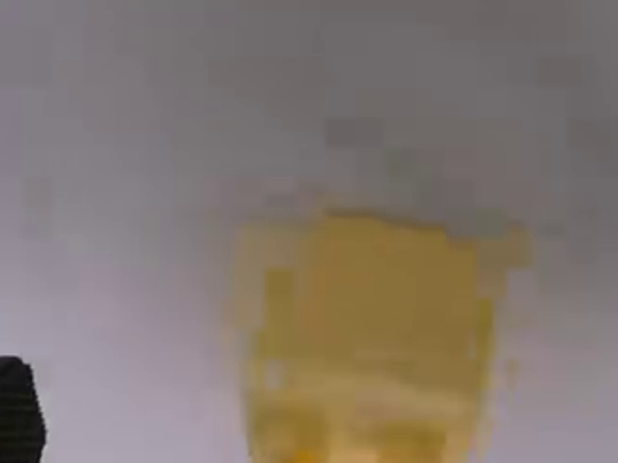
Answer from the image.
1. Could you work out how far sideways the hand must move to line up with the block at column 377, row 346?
left by 2 millimeters
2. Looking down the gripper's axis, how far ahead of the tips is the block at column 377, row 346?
13 millimeters
